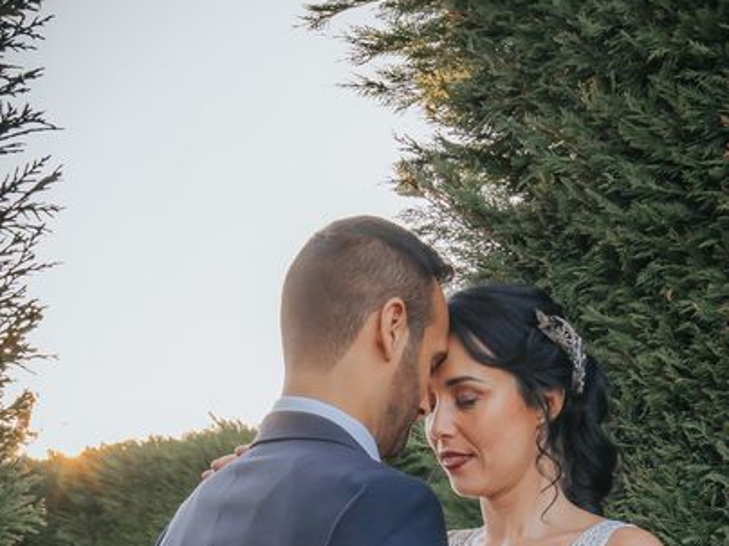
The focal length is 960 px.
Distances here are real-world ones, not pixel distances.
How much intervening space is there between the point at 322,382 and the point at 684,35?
8.61 ft

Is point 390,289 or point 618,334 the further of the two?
point 618,334

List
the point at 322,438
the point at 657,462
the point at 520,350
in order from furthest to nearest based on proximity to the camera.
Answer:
1. the point at 657,462
2. the point at 520,350
3. the point at 322,438

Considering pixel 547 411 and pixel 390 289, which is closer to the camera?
pixel 390 289

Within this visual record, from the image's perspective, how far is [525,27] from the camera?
478 centimetres

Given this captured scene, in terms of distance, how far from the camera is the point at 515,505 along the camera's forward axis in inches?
141

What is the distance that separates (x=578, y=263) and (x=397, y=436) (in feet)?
8.63

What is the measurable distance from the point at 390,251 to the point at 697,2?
8.11 ft

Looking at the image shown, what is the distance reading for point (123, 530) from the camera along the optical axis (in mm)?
8929

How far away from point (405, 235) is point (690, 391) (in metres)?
2.25

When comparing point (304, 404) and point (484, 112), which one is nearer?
point (304, 404)

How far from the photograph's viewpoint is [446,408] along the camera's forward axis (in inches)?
136

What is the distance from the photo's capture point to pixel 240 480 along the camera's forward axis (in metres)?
2.03

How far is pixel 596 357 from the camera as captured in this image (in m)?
4.25

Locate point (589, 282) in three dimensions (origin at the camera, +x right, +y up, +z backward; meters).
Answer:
(1.08, -0.04, -4.55)

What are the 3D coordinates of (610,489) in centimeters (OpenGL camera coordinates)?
(102, -90, -396)

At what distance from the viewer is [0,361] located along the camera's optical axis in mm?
3993

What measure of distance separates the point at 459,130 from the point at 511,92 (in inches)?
21.2

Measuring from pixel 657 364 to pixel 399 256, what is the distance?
7.62ft

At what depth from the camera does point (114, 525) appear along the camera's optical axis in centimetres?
900

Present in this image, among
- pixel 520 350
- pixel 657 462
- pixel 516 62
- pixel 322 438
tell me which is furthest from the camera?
pixel 516 62

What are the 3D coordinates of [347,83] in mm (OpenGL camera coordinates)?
(-145, 1625, -8184)

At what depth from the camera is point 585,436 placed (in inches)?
150
